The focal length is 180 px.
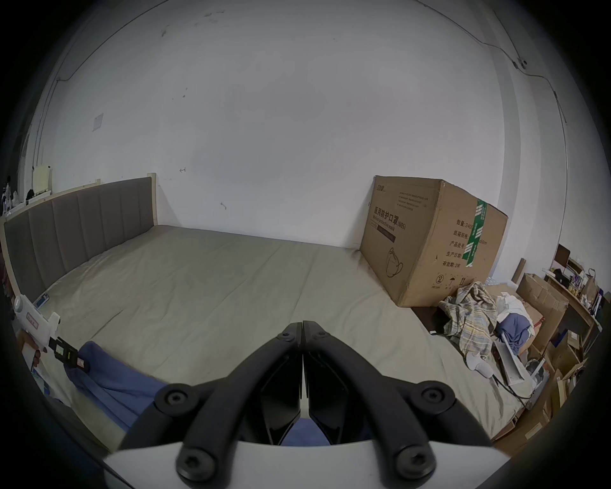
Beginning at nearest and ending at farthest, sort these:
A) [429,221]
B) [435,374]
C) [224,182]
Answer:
[435,374] → [429,221] → [224,182]

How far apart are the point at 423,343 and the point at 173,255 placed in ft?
3.497

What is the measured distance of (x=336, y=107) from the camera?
33.66 inches

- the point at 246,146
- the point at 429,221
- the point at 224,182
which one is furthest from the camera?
the point at 224,182

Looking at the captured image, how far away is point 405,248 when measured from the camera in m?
0.655

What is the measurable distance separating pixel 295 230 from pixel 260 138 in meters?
0.613

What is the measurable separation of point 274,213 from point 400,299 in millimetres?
834

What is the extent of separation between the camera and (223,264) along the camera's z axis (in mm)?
720

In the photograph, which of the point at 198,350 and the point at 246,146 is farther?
the point at 246,146

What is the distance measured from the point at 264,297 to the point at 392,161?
1.050 metres

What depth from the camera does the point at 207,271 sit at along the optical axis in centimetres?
65.0

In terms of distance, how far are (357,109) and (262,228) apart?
37.59 inches

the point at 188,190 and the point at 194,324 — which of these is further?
the point at 188,190

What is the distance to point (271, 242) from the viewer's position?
1053 mm

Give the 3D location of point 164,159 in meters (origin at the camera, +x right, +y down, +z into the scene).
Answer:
(-0.990, -0.600, 0.919)

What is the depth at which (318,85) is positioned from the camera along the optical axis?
79.9cm

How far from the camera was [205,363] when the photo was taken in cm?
30.7

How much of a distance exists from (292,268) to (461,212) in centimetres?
72.3

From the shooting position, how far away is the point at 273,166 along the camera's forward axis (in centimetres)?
98.7

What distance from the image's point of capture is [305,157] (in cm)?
97.0

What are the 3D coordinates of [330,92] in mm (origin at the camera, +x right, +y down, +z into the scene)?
(148, -902, 816)

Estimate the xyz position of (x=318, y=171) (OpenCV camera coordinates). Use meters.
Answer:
(0.074, -0.429, 1.003)

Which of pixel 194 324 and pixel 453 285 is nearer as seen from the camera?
pixel 194 324
